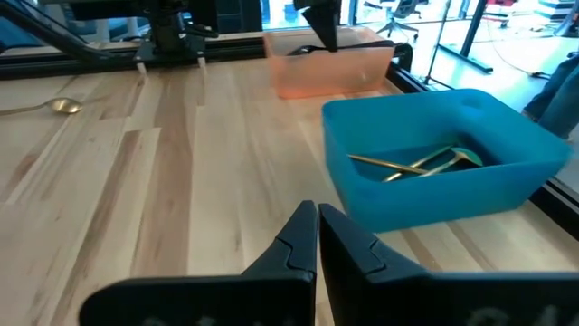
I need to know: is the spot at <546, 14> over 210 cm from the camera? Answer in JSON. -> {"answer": true}
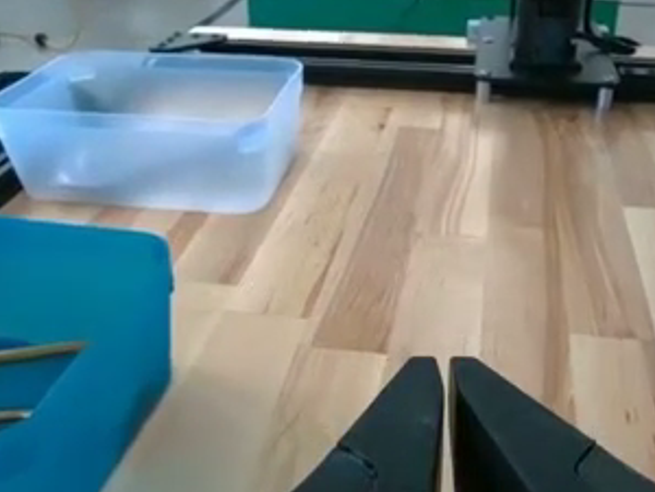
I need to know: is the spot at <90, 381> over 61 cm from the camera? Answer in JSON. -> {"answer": false}
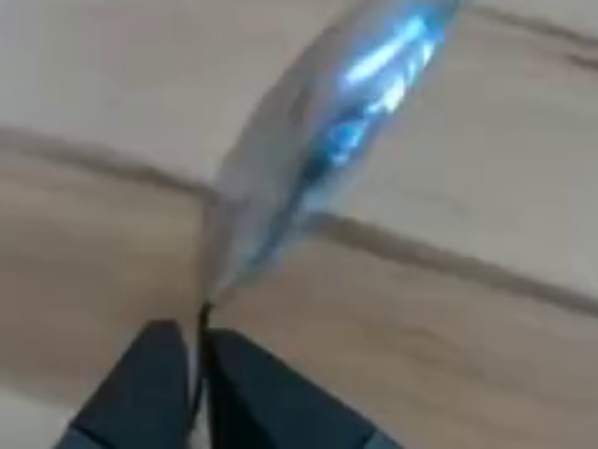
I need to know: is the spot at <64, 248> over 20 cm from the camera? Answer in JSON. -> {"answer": false}
